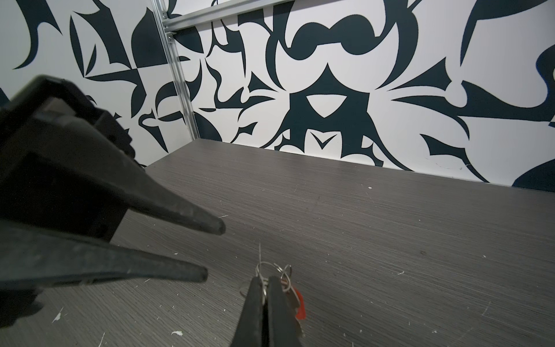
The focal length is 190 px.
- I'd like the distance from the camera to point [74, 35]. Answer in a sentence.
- As far as I can tell, point [74, 35] is 52.9 cm from the camera.
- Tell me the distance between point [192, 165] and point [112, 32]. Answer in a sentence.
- In the real scene, point [192, 165] and point [112, 32] are separated by 44.1 cm, point to point.
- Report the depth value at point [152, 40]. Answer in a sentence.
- In this image, the depth of point [152, 40] is roughly 69.2 cm.
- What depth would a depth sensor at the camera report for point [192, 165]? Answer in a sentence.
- Measured from the camera, point [192, 165] is 69.1 cm away.
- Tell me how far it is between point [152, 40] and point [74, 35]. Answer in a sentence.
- The straight-line distance between point [152, 40] and point [74, 35] is 22.1 cm.
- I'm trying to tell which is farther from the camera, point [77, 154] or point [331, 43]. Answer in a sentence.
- Between point [77, 154] and point [331, 43], the one lying at greater depth is point [331, 43].
